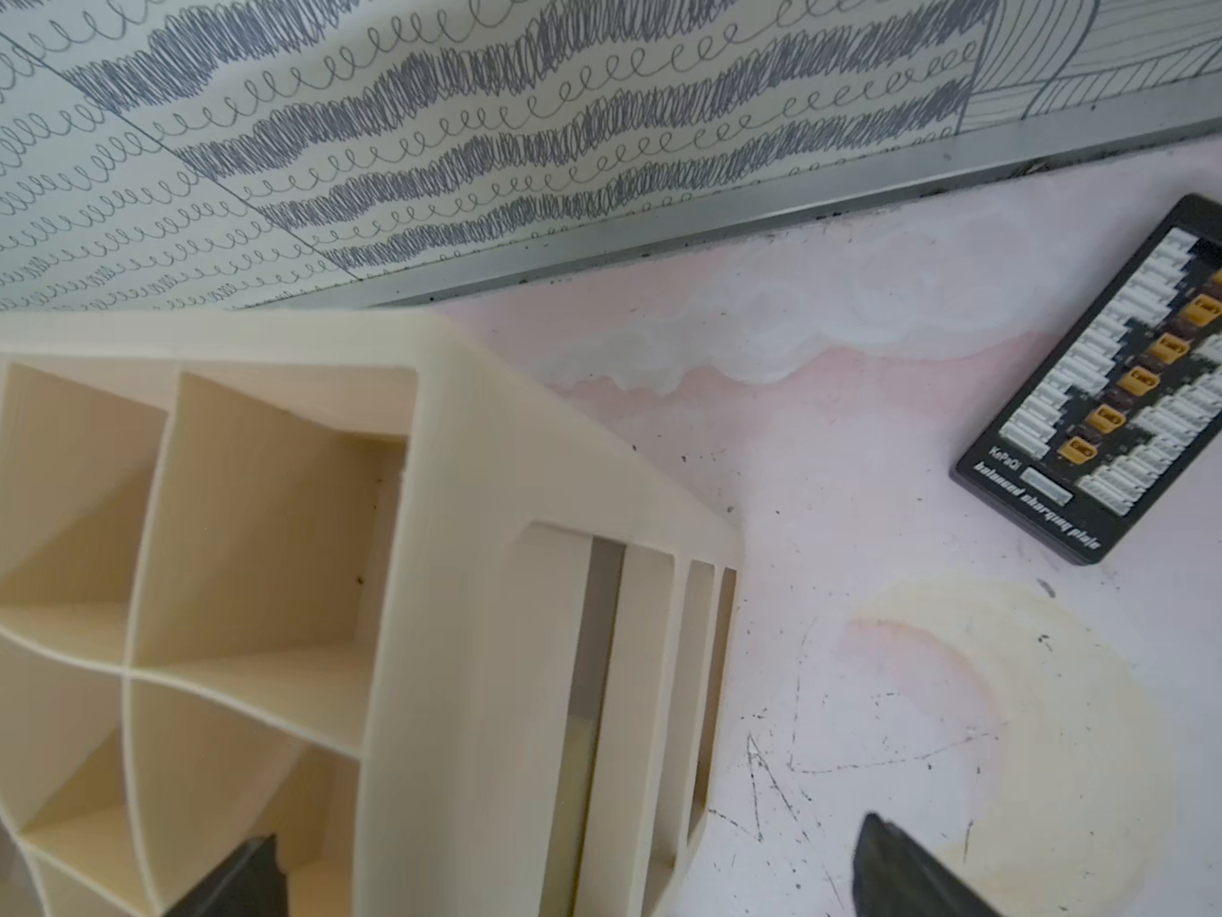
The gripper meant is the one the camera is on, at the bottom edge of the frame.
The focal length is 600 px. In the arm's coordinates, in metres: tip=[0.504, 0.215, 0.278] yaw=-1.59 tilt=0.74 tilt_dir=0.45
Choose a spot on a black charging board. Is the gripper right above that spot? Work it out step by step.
Black charging board: pixel (1154, 379)
Where the gripper would land: (745, 709)
Offset right in the picture ≈ 0.177 m
Offset up in the picture ≈ 0.136 m
Picture right, in the arm's axes = (cos(yaw), sin(yaw)) = (cos(-1.59), sin(-1.59)) = (-0.019, -1.000)
Picture up, in the arm's axes = (-sin(yaw), cos(yaw)) = (1.000, -0.019)
Move = offset right * picture right + offset up * picture up = 0.177 * (-0.019, -1.000) + 0.136 * (1.000, -0.019) = (0.133, -0.180) m
Goal = tip + move = (0.504, 0.215) + (0.133, -0.180) = (0.637, 0.035) m
Distance to move = sqrt(0.133^2 + (-0.180)^2) = 0.224 m
Lined up (within 0.02 m)? 0.224 >= 0.02, so no
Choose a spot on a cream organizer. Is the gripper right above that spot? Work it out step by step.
Cream organizer: pixel (478, 522)
Where the gripper would land: (745, 709)
Offset right in the picture ≈ -0.002 m
Offset up in the picture ≈ 0.047 m
Picture right, in the arm's axes = (cos(yaw), sin(yaw)) = (cos(-1.59), sin(-1.59)) = (-0.019, -1.000)
Picture up, in the arm's axes = (-sin(yaw), cos(yaw)) = (1.000, -0.019)
Move = offset right * picture right + offset up * picture up = -0.002 * (-0.019, -1.000) + 0.047 * (1.000, -0.019) = (0.047, 0.001) m
Goal = tip + move = (0.504, 0.215) + (0.047, 0.001) = (0.551, 0.216) m
Distance to move = sqrt(0.047^2 + 0.001^2) = 0.047 m
Lined up (within 0.02 m)? 0.047 >= 0.02, so no
